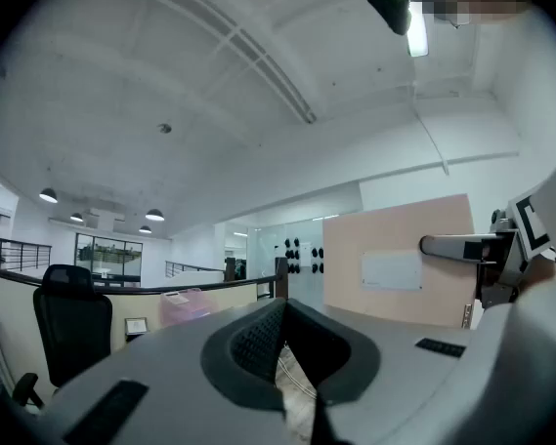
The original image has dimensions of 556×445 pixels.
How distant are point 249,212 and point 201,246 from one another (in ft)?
8.610

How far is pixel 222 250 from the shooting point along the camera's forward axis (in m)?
4.073

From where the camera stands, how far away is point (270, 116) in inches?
91.90

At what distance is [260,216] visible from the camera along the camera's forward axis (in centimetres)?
508.4

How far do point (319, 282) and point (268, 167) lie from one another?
10.110ft

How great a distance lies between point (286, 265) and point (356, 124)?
2.370 m

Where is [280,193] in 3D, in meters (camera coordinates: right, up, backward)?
(0.045, 0.458, -2.308)

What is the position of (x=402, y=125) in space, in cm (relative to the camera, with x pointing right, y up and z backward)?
(161.1, 129.8, -137.3)

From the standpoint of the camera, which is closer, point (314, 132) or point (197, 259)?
point (314, 132)

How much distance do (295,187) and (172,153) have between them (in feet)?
10.462

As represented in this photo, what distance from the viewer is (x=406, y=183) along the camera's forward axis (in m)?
1.327

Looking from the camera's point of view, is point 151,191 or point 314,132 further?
point 151,191

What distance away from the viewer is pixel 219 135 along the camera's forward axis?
2719 mm

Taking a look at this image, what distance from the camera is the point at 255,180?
274.2cm

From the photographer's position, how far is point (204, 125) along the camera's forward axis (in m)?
2.426

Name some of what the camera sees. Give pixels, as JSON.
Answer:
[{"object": "folder", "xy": [399, 261]}]

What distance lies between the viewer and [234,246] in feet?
16.589

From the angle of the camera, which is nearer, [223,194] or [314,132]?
[314,132]
